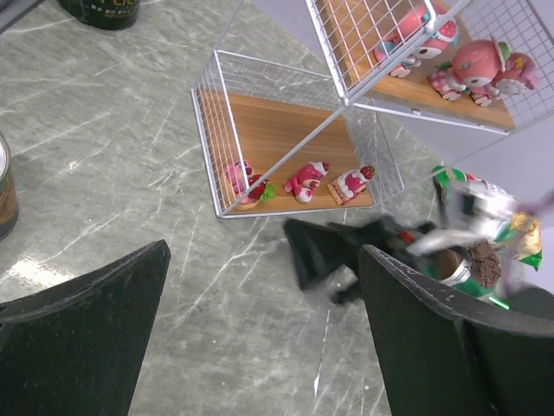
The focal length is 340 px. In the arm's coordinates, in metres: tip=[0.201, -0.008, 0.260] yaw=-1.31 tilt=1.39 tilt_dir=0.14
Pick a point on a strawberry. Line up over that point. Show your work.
Strawberry: pixel (264, 191)
Going straight down, the gripper lands at: (130, 321)
Gap right in the picture ≈ 0.112 m
Gap up in the picture ≈ 0.155 m
Picture right, in the arm's axes = (cos(yaw), sin(yaw)) = (cos(-1.31), sin(-1.31)) = (0.258, -0.966)
Picture up, in the arm's axes = (-sin(yaw), cos(yaw)) = (0.966, 0.258)
Move = gap right × picture right + gap up × picture up = 0.112 × (0.258, -0.966) + 0.155 × (0.966, 0.258) = (0.179, -0.068) m
Goal = tip + move = (0.201, -0.008) + (0.179, -0.068) = (0.380, -0.076) m
Length of the move = √(0.179² + (-0.068)²) = 0.191 m
Lined up before moving (within 0.02 m)? 0.191 ≥ 0.02, so no
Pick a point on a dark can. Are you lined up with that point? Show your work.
Dark can: pixel (110, 15)
Going straight down, the gripper lands at: (130, 321)
Gap right in the picture ≈ -0.104 m
Gap up in the picture ≈ 0.355 m
Picture right, in the arm's axes = (cos(yaw), sin(yaw)) = (cos(-1.31), sin(-1.31)) = (0.258, -0.966)
Picture up, in the arm's axes = (-sin(yaw), cos(yaw)) = (0.966, 0.258)
Move = gap right × picture right + gap up × picture up = -0.104 × (0.258, -0.966) + 0.355 × (0.966, 0.258) = (0.316, 0.192) m
Goal = tip + move = (0.201, -0.008) + (0.316, 0.192) = (0.517, 0.184) m
Length of the move = √(0.316² + 0.192²) = 0.370 m
Lined up (within 0.02 m)? 0.370 ≥ 0.02, so no
